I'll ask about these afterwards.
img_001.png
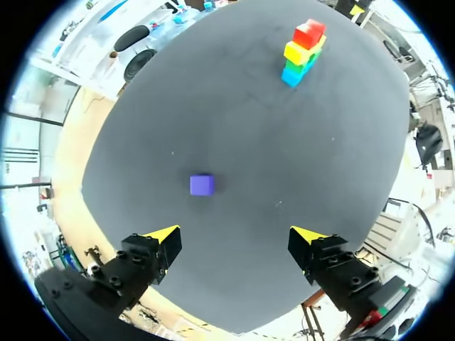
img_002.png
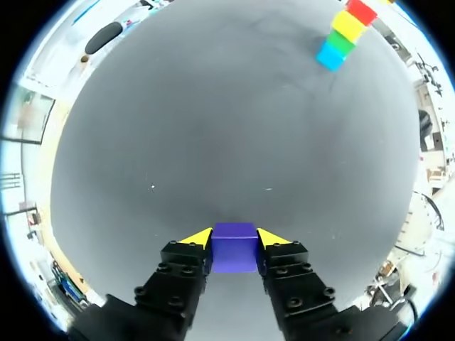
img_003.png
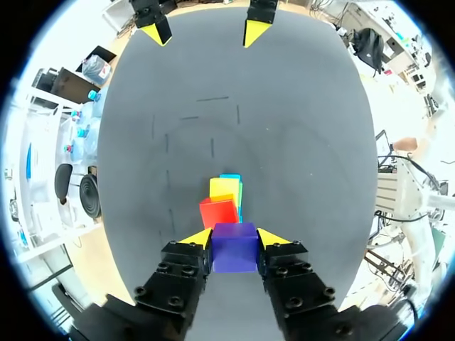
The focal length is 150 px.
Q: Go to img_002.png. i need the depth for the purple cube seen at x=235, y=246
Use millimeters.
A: Estimated at 93 mm.
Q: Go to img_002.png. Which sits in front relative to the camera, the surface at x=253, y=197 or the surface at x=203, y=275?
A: That's the surface at x=203, y=275.
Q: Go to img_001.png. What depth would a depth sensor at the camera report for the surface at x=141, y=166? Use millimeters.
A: Depth: 257 mm.
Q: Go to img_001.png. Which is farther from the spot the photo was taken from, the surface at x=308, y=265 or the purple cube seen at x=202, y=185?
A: The purple cube seen at x=202, y=185 sits farther back.
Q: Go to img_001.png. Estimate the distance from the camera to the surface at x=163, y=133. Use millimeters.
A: The depth is 253 mm.
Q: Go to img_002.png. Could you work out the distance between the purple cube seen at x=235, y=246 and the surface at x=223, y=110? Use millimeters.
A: Best guess: 115 mm.
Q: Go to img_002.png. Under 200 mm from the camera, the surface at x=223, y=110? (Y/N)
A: Y
